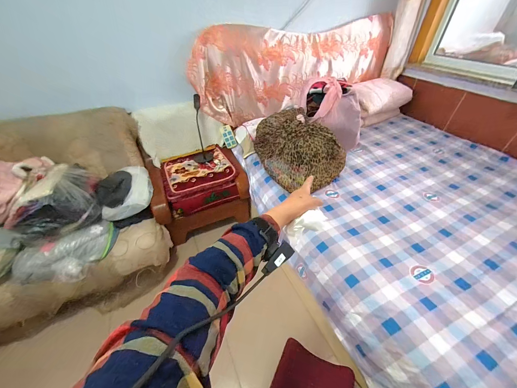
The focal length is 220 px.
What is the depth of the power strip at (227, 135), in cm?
184.5
